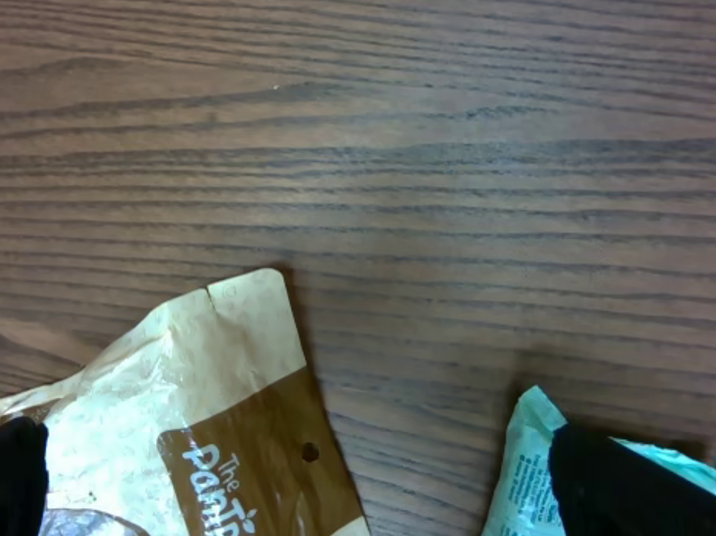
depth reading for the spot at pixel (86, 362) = 213 millimeters
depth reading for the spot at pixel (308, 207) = 197 millimeters
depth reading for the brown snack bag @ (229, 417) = 178 millimeters
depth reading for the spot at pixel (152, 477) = 178 millimeters
